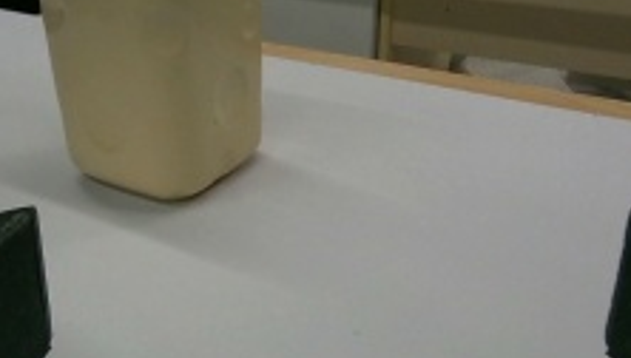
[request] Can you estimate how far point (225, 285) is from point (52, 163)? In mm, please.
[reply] 150 millimetres
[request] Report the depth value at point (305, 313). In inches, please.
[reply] 8.9 inches
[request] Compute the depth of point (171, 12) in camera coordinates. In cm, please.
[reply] 24.5 centimetres
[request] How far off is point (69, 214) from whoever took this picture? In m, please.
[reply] 0.282 metres
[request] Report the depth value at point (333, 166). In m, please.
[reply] 0.332 metres
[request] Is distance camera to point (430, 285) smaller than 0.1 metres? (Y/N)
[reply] N
